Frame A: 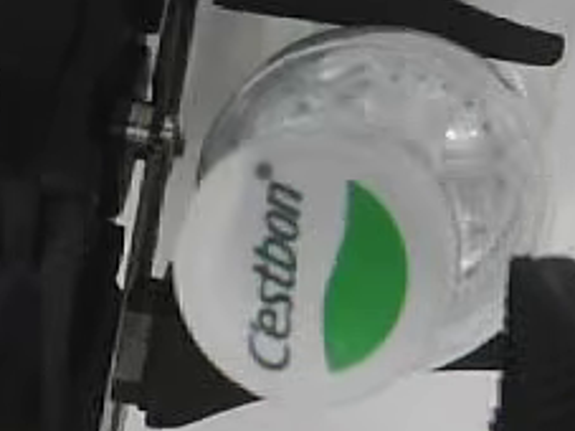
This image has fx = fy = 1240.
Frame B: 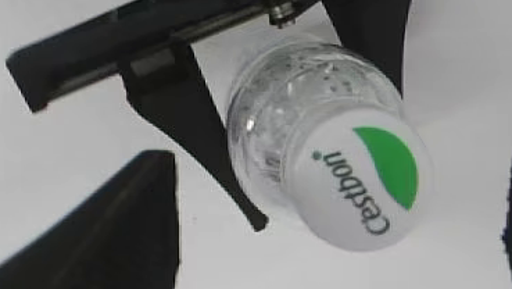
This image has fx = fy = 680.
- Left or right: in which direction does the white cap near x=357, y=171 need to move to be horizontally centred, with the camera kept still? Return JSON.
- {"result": "left"}
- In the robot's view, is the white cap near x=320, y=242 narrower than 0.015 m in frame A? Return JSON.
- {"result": false}
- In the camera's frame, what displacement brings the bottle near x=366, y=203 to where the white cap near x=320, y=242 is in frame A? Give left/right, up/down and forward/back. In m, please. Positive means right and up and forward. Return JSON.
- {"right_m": -0.005, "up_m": -0.004, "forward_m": 0.001}
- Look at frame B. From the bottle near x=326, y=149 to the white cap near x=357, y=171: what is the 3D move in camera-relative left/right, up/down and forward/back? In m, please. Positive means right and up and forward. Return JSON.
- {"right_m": 0.006, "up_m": -0.005, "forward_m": 0.001}
